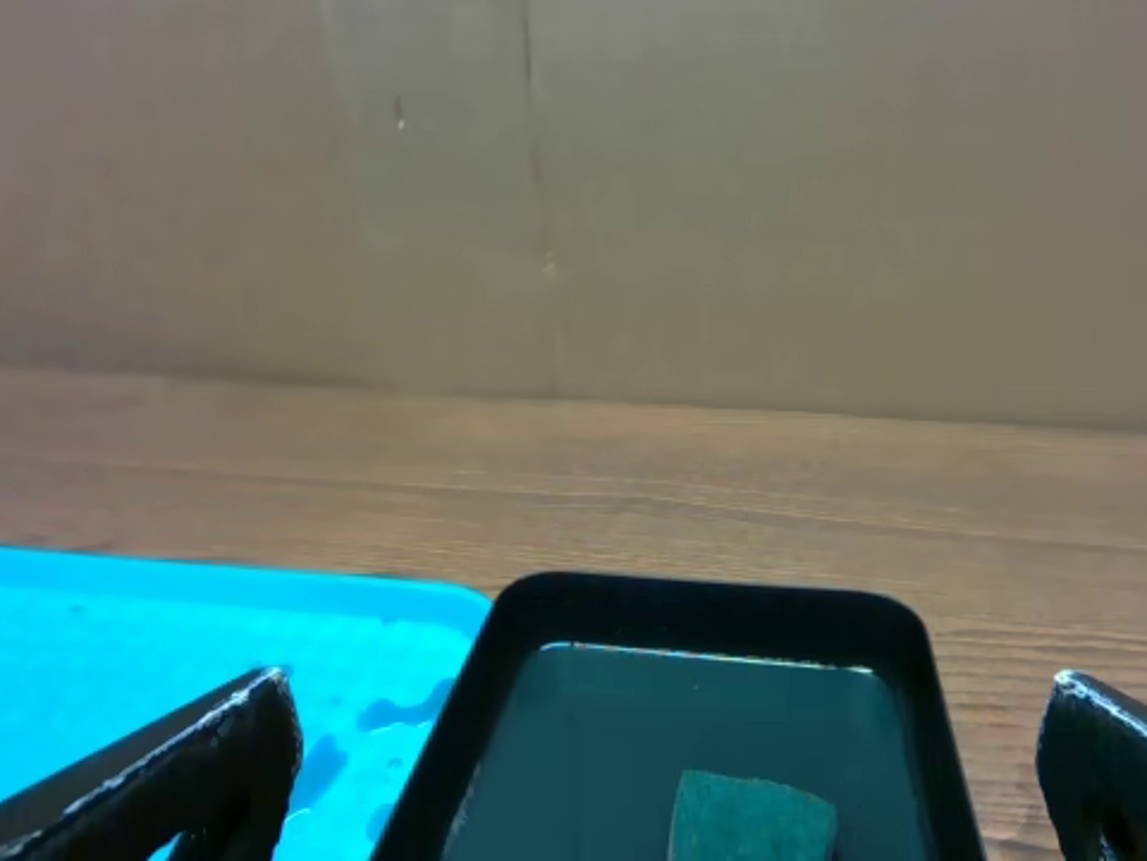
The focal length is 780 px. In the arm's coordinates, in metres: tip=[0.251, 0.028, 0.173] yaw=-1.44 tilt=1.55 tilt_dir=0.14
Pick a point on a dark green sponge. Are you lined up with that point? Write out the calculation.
Dark green sponge: pixel (749, 811)
Going straight down, the gripper lands: below the picture
Offset right in the picture ≈ 0.028 m
Offset up in the picture ≈ 0.107 m
Picture right, in the arm's axes = (cos(yaw), sin(yaw)) = (cos(-1.44), sin(-1.44)) = (0.130, -0.991)
Picture up, in the arm's axes = (-sin(yaw), cos(yaw)) = (0.991, 0.130)
Move = offset right · picture right + offset up · picture up = 0.028 · (0.130, -0.991) + 0.107 · (0.991, 0.130) = (0.110, -0.014) m
New position = tip + move = (0.251, 0.028) + (0.110, -0.014) = (0.361, 0.014) m
Distance to move = √(0.110² + (-0.014)²) = 0.111 m
Lined up (within 0.02 m)? 0.111 ≥ 0.02, so no
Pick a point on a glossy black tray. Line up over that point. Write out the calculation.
Glossy black tray: pixel (696, 608)
Going straight down, the gripper lands: below the picture
Offset right in the picture ≈ 0.013 m
Offset up in the picture ≈ 0.216 m
Picture right, in the arm's axes = (cos(yaw), sin(yaw)) = (cos(-1.44), sin(-1.44)) = (0.130, -0.991)
Picture up, in the arm's axes = (-sin(yaw), cos(yaw)) = (0.991, 0.130)
Move = offset right · picture right + offset up · picture up = 0.013 · (0.130, -0.991) + 0.216 · (0.991, 0.130) = (0.216, 0.015) m
New position = tip + move = (0.251, 0.028) + (0.216, 0.015) = (0.467, 0.043) m
Distance to move = √(0.216² + 0.015²) = 0.217 m
Lined up to begin with (within 0.02 m)? 0.217 ≥ 0.02, so no
